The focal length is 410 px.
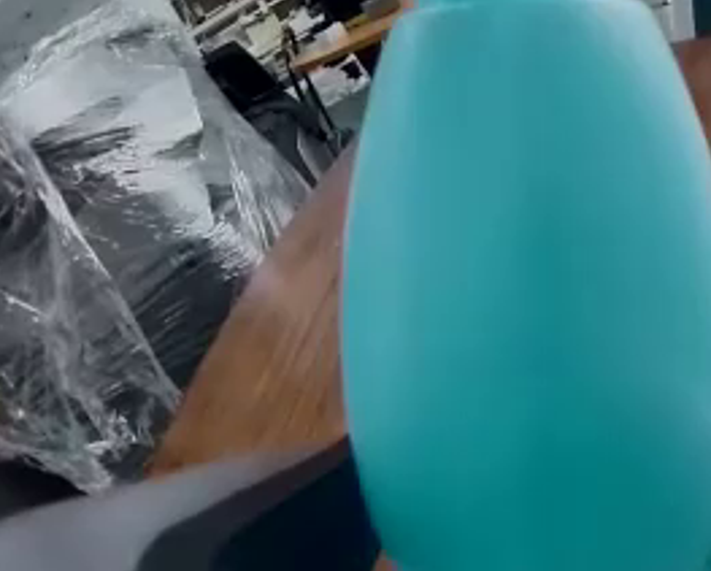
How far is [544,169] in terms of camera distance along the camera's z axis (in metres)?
0.042

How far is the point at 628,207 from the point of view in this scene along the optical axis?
39 millimetres

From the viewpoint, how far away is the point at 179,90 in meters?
0.546

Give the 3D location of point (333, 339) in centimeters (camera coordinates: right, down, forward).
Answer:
(-1.5, 3.8, 30.4)

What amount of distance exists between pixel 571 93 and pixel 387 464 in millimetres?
59

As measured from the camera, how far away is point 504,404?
47mm

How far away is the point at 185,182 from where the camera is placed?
0.533 m

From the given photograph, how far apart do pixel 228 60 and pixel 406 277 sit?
58.66 inches

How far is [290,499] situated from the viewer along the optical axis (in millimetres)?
62

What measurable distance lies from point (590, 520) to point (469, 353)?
0.095ft

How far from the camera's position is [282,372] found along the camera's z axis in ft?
1.033

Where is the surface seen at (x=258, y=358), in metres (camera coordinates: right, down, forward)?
(-0.076, 0.056, 0.343)

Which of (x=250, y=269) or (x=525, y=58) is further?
(x=250, y=269)

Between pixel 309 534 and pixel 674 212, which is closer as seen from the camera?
pixel 674 212

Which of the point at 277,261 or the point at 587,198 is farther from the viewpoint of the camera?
the point at 277,261

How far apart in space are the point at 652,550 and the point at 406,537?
39 millimetres

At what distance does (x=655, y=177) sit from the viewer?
38 millimetres
